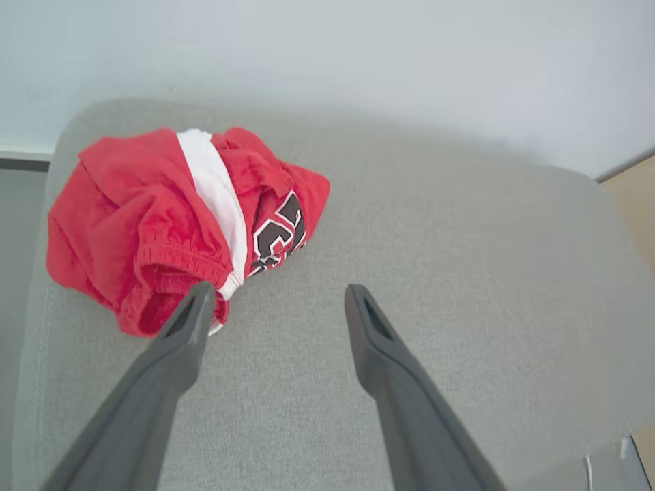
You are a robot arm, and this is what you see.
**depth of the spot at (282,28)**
From the viewpoint of this photo, the spot at (282,28) is 43.2cm away.

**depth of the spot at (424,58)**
From the viewpoint of this photo, the spot at (424,58) is 48.9cm away.

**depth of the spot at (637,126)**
From the viewpoint of this photo, the spot at (637,126) is 64.5cm away.

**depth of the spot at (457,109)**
From the viewpoint of this photo, the spot at (457,109) is 57.0cm away.

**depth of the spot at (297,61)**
From the viewpoint of this photo, the spot at (297,61) is 47.3cm away.

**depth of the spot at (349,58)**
From the viewpoint of this photo, the spot at (349,58) is 48.0cm away.

